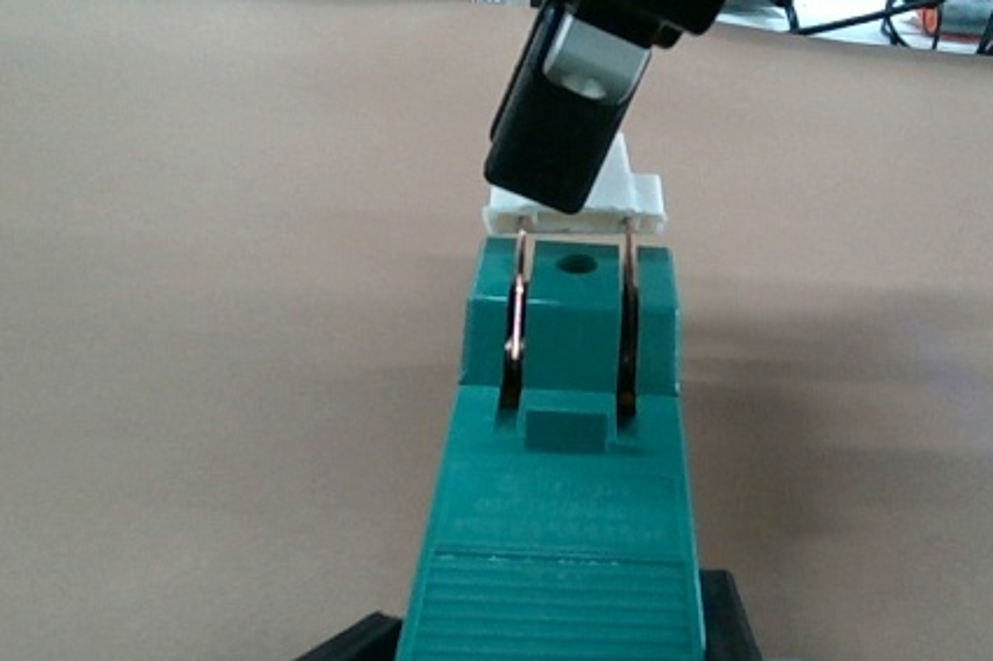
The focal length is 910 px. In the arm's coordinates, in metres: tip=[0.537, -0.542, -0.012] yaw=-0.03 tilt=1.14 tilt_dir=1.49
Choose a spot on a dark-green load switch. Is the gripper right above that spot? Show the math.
Dark-green load switch: pixel (552, 550)
Spot straight below the gripper: (548, 621)
Offset right in the image ≈ -0.001 m
Offset up in the image ≈ -0.013 m, ignoring height (the point only appears above the landing spot because of the viewpoint)
Image right, in the arm's axes = (cos(yaw), sin(yaw)) = (cos(-0.03), sin(-0.03)) = (1.000, -0.030)
Image up, in the arm's axes = (-sin(yaw), cos(yaw)) = (0.030, 1.000)
Move = offset right × image right + offset up × image up = -0.001 × (1.000, -0.030) + (-0.013) × (0.030, 1.000) = (-0.001, -0.013) m
New position = tip + move = (0.537, -0.542) + (-0.001, -0.013) = (0.536, -0.555) m
Distance to move = √((-0.001)² + (-0.013)²) = 0.013 m
Lined up (within 0.02 m)? 0.013 < 0.02, so yes
